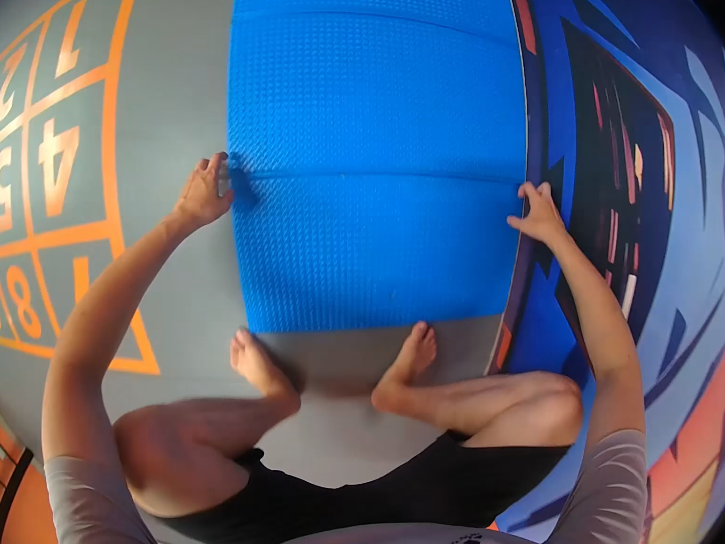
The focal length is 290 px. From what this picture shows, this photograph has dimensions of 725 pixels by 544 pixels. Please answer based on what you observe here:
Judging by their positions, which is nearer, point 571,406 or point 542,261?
point 571,406

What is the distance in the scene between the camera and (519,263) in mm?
622

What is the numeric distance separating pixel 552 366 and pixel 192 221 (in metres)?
0.689

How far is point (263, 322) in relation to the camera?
1.876ft

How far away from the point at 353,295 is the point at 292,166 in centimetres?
28.0

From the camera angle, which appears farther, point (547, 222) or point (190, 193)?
point (547, 222)

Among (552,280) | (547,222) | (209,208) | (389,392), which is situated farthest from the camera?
(389,392)

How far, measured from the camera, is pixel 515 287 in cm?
63.9

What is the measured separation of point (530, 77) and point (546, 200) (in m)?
0.303

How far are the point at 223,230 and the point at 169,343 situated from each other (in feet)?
0.977

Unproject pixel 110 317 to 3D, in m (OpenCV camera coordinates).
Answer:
(-0.254, 0.044, 0.208)

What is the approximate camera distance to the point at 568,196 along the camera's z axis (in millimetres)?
440

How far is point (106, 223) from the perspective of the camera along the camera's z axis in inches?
16.92

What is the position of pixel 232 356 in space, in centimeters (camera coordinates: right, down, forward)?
(-29.4, 19.1, 58.9)

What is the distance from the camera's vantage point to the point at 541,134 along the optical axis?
479mm

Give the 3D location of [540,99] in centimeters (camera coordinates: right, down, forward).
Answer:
(38.9, -37.0, 45.1)

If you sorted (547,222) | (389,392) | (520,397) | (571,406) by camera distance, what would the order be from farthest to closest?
(389,392) → (547,222) → (520,397) → (571,406)

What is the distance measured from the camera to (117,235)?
1.464 feet

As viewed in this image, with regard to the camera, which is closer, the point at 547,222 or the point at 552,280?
the point at 547,222

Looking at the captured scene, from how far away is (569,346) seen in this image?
0.441 meters

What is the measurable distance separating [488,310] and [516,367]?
0.551ft

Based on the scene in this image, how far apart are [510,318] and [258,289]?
1.972 feet

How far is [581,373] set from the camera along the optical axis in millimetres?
388
